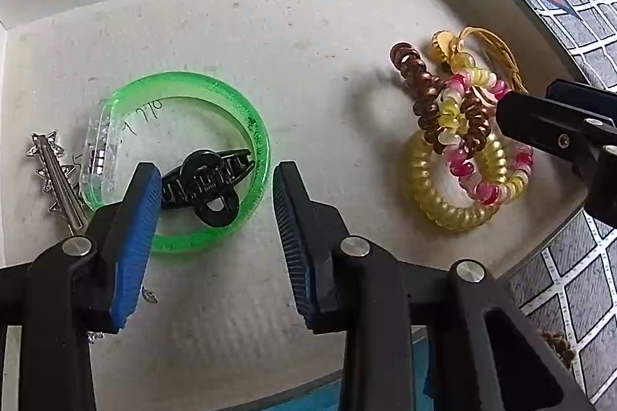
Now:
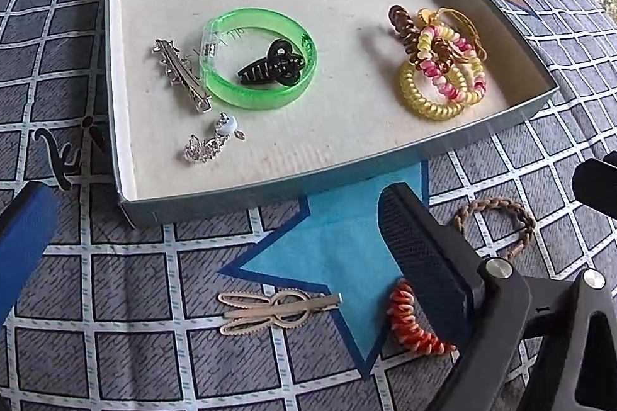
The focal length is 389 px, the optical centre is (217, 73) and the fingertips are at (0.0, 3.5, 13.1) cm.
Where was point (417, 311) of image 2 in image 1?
out of view
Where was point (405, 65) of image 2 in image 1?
[416, 142]
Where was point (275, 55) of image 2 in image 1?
[194, 172]
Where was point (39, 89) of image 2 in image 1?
out of view
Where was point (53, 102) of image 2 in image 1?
out of view
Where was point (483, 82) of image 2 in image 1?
[528, 152]
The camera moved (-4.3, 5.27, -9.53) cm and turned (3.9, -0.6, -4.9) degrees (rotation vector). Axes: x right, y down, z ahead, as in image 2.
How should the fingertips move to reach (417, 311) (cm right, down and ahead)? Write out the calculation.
In image 1: out of view, so can't triangulate
Depth by eye ~ 14.7 cm
Right of the camera ~ 9.9 cm
Down from the camera ~ 11.8 cm
Offset = (right, down, depth) - fingertips = (9.9, 11.8, 14.7) - (0.0, 3.5, 13.1) = (9.9, 8.3, 1.6) cm
If I closed now, would that point be between the fingertips? no
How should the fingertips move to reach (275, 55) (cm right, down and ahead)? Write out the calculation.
In image 1: (194, 172)
Lens distortion: small
Corrected for the turn = (194, 172) rotated by (-3.9, 0.6, 4.9) degrees = (188, 198)
Disparity in y = 198 - 55 = 143 px
Pixels from centre = 198 - 73 = 125 px
Depth = (focal length * move down - pixels from centre * move ahead) / disparity = (389 * 5.27 - 125 * (-9.53)) / 143 = (2050.03 - (-1191.25)) / 143 = 3241.28 / 143 = 22.7 cm
Right of the camera = (x - centre x) * depth / focal length = (275 - 217) * 22.7 / 389 = 3.4 cm
Down from the camera = (y - centre y) * depth / focal length = (55 - 73) * 22.7 / 389 = -1.1 cm
Offset = (right, down, depth) - fingertips = (3.4, -1.1, 22.7) - (0.0, 3.5, 13.1) = (3.4, -4.6, 9.6) cm
If I closed now, would that point be between the fingertips? no
